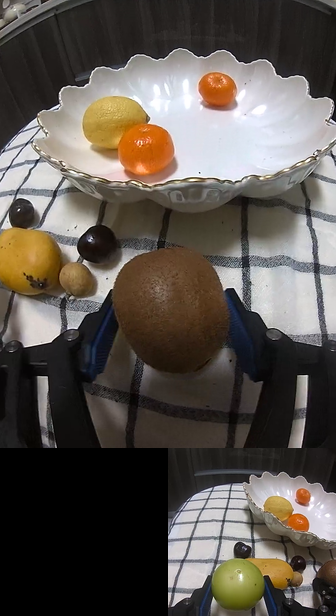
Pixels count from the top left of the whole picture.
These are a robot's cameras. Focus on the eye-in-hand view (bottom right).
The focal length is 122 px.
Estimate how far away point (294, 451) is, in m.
0.54
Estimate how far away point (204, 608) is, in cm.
7.3
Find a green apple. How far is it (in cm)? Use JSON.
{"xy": [238, 584], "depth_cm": 8.5}
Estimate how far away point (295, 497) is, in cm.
32.6
